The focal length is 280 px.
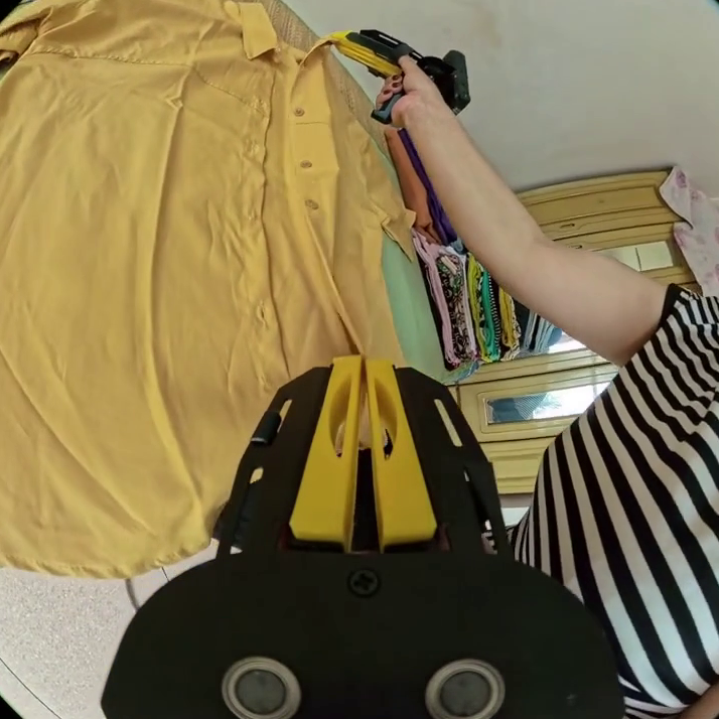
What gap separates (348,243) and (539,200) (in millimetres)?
1763

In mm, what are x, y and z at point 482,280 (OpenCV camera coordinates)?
(412, -266, 874)

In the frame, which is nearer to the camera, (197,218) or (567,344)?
(197,218)

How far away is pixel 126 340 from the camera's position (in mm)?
158

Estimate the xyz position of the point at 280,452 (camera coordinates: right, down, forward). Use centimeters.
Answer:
(-2.4, 2.8, 8.0)

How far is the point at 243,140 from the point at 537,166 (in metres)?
1.803

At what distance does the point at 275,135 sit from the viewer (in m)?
0.327

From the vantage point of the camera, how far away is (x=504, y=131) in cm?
100.5

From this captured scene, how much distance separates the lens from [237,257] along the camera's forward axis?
10.34 inches

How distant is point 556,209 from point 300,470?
82.28 inches

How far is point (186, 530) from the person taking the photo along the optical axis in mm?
151

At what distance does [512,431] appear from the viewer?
165.1cm

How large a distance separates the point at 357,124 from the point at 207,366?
0.732 metres

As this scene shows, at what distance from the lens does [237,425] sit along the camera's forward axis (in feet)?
0.723

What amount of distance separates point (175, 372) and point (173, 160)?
206 millimetres

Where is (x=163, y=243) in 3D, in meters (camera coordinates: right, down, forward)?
(-0.163, -0.098, 0.191)

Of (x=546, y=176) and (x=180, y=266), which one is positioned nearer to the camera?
(x=180, y=266)

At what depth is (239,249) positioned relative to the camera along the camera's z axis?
26.6 cm

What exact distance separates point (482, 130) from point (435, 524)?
1593mm

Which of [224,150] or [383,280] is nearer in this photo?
[224,150]

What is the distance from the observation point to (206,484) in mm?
178

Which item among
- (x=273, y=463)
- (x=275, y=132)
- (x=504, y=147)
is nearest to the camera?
(x=273, y=463)

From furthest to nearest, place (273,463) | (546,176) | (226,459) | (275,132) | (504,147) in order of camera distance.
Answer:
(546,176)
(504,147)
(275,132)
(226,459)
(273,463)
